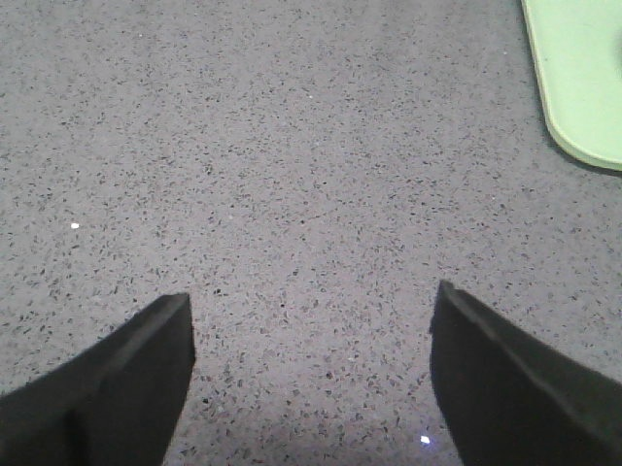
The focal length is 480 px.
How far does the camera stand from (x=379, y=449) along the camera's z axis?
202 mm

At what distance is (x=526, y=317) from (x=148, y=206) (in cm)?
20.9

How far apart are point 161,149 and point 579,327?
25.1cm

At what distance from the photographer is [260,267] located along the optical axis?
24.7 cm

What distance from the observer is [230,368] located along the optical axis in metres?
0.216

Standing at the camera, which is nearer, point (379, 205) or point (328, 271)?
point (328, 271)

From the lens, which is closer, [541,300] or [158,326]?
[158,326]

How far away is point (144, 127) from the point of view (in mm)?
298

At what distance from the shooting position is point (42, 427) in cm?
6.1

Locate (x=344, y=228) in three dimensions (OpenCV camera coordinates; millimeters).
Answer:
(18, 10, 267)

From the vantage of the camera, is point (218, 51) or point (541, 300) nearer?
point (541, 300)

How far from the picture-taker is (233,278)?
24.2 cm

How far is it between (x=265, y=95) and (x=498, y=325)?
26.4cm

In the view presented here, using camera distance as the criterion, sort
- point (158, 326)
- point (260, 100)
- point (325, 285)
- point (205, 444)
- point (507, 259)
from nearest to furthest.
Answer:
point (158, 326)
point (205, 444)
point (325, 285)
point (507, 259)
point (260, 100)

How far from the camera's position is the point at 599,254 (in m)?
0.274

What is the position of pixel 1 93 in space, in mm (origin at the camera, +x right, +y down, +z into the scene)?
(-196, -75, 304)

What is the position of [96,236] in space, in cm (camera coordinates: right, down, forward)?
(-11.2, 1.3, 24.9)

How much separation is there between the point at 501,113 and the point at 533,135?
0.089 feet

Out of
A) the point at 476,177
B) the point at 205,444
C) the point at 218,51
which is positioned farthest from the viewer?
the point at 218,51

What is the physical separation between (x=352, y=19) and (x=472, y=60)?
10.2cm

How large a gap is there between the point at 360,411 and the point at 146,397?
143 mm

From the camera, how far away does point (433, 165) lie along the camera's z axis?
30.2 cm

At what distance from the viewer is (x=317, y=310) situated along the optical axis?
0.775 feet
